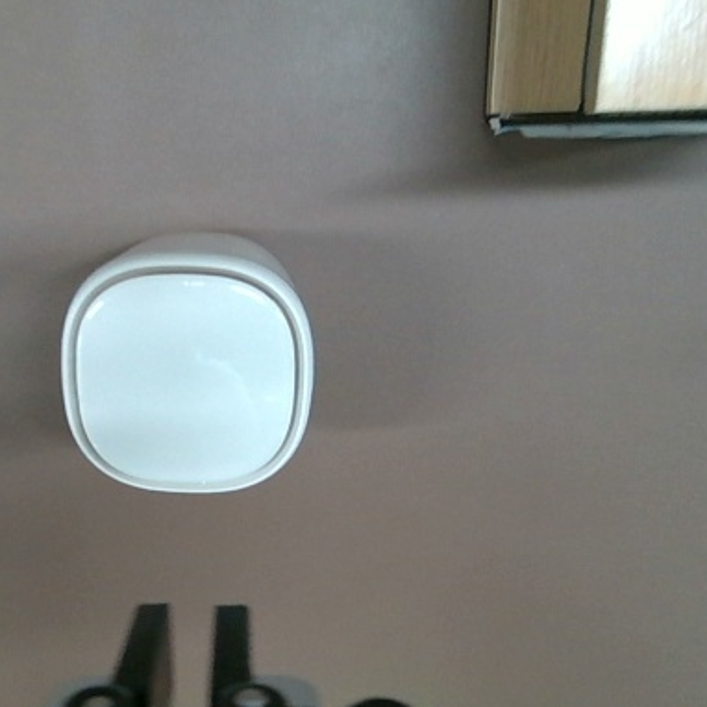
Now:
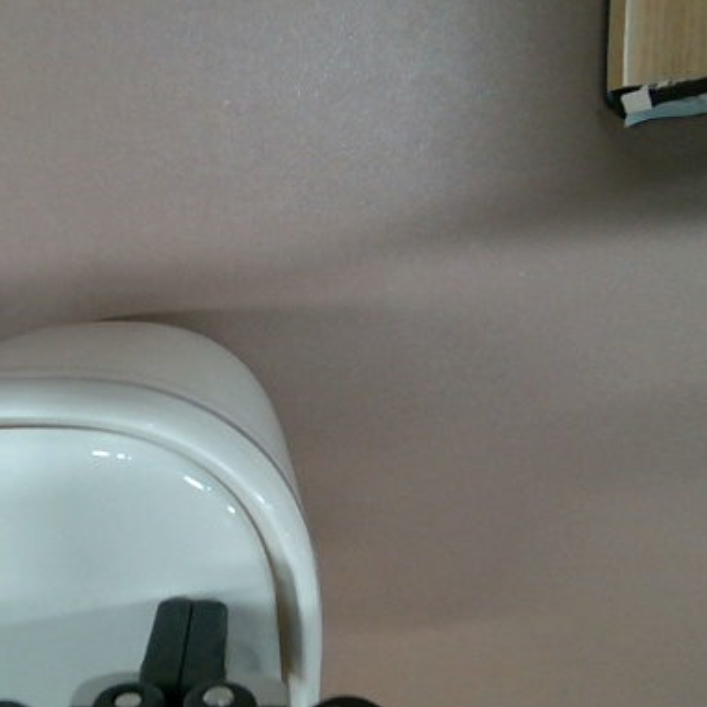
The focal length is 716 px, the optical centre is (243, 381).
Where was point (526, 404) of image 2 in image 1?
[437, 292]
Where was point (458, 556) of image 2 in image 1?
[395, 382]
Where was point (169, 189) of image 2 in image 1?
[238, 158]
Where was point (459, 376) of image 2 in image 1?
[399, 274]
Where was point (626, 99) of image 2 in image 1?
[492, 121]
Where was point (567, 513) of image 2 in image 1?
[459, 359]
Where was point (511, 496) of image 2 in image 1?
[427, 347]
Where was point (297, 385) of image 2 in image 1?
[305, 275]
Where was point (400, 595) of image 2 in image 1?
[360, 405]
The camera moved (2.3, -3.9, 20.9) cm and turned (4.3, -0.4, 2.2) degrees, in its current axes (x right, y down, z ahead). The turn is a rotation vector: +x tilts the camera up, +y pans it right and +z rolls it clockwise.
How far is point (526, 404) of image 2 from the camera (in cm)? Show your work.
Match in image 1: (437, 292)
Lens distortion: small
Without the rotation = (437, 292) rotated by (-4.3, 0.4, -2.2) degrees = (439, 339)
Parallax in x = 439 − 526 = -87 px
Pixels from centre = 439 − 243 = 196 px
Depth = (focal length × move right − pixels from centre × move ahead) ÷ parallax = (716 × 2.3 − 196 × 20.9) ÷ (-87) = (1646.8 − 4096.4) ÷ (-87) = -2449.6 ÷ (-87) = 28.2 cm
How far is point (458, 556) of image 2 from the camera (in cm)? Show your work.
Match in image 1: (395, 382)
Lens distortion: small
Without the rotation = (395, 382) rotated by (-4.3, 0.4, -2.2) degrees = (402, 430)
Parallax in y = 430 − 556 = -126 px
Pixels from centre = 430 − 381 = 49 px
Depth = (focal length × move down − pixels from centre × move ahead) ÷ parallax = (716 × (-3.9) − 49 × 20.9) ÷ (-126) = (-2792.4 − 1024.1) ÷ (-126) = -3816.5 ÷ (-126) = 30.3 cm
